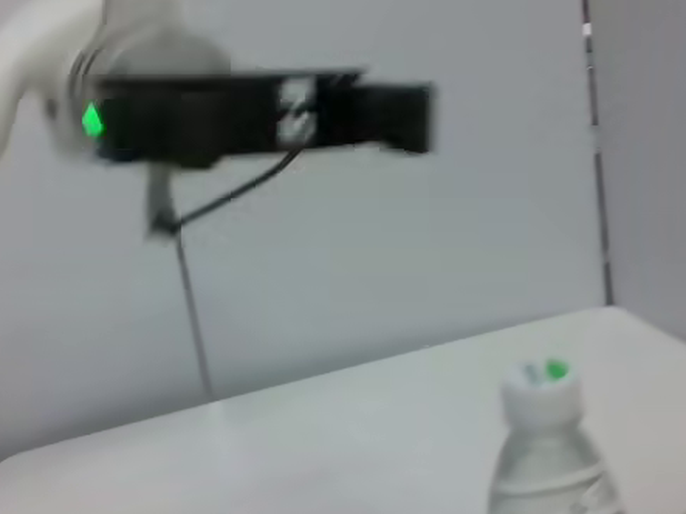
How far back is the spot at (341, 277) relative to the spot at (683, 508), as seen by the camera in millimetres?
288 mm
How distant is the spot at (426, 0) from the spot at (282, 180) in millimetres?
205 mm
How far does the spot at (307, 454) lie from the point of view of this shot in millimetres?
742 mm
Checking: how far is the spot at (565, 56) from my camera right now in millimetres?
870 mm
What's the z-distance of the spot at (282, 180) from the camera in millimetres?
849 mm
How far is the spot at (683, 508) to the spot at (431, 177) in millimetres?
384 mm
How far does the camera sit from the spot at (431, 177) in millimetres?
877 mm
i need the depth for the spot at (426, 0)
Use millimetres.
826 mm
